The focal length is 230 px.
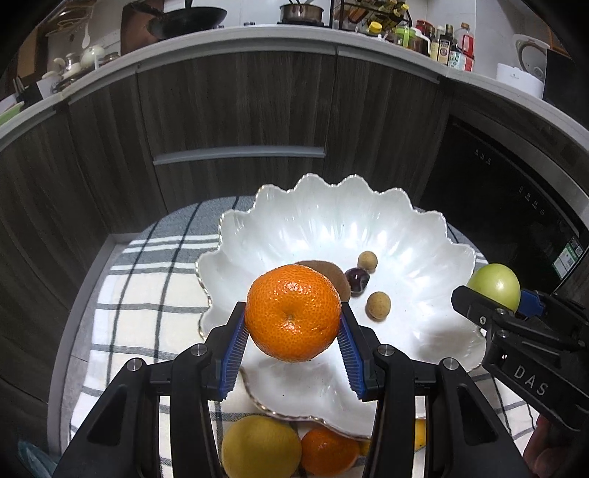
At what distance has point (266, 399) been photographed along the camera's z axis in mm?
114

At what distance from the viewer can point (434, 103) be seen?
52.3cm

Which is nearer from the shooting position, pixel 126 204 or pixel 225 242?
pixel 225 242

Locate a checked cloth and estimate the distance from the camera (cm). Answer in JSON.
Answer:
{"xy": [148, 285], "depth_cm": 23.2}

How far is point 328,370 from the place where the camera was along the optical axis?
6.98 inches

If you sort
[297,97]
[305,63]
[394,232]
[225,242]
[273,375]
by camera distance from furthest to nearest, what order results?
[297,97]
[305,63]
[394,232]
[225,242]
[273,375]

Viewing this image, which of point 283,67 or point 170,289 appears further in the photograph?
point 283,67

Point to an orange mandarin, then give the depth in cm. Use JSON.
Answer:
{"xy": [293, 312], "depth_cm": 9.2}

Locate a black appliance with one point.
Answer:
[507, 190]

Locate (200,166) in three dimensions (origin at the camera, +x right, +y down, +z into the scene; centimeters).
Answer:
(-30.5, -28.0, 67.3)

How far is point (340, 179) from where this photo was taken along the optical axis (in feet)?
2.47

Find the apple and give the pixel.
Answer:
[496,285]

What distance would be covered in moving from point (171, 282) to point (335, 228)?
21.5cm

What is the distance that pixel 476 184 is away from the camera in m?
0.47

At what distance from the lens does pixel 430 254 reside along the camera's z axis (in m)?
0.24

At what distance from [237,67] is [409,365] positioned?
69.8 cm

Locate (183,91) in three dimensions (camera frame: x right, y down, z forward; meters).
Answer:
(-0.316, -0.464, 0.484)

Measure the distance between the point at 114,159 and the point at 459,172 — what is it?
117.6 cm

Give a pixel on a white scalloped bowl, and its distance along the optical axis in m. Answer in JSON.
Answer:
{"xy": [331, 228], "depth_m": 0.286}

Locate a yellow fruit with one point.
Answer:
(258,446)

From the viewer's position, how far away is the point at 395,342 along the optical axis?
195 mm

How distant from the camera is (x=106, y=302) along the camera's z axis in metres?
0.21

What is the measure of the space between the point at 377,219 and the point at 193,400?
0.28 meters
